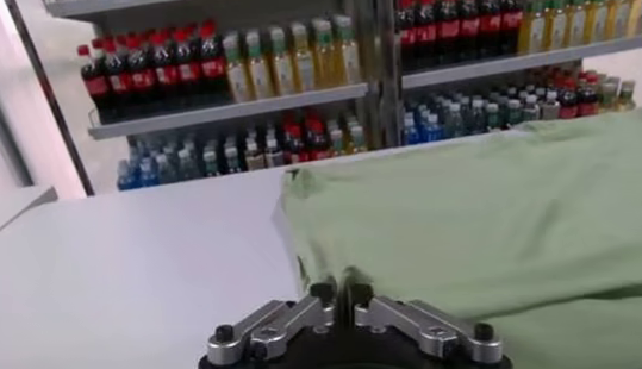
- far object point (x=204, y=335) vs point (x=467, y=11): point (x=467, y=11)
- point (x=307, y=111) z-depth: 4.9 feet
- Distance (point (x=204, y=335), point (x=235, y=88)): 3.6 feet
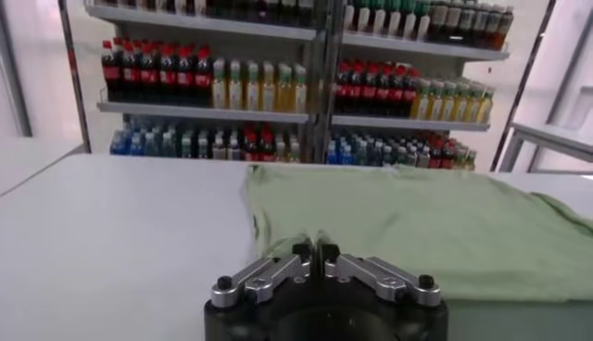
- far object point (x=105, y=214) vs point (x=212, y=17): point (x=212, y=17)
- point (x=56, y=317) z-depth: 0.8 feet
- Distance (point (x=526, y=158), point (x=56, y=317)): 10.1 feet
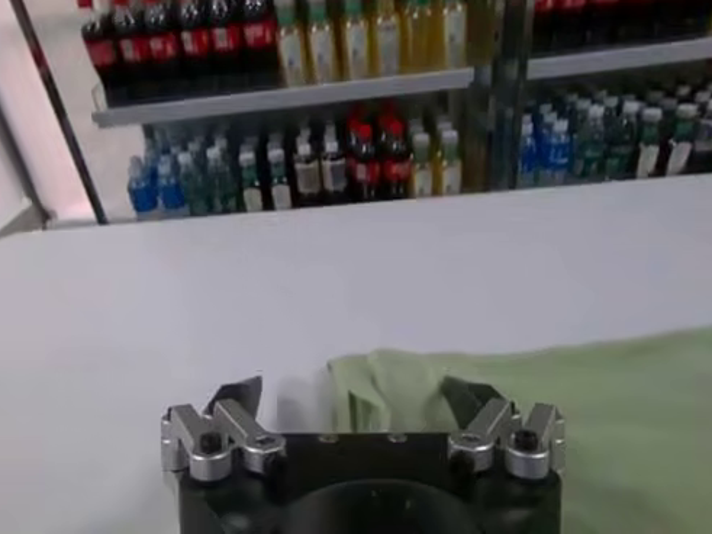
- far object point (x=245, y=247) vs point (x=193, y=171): point (x=193, y=171)
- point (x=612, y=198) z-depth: 1.2 feet
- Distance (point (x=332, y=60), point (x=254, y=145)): 1.0 feet
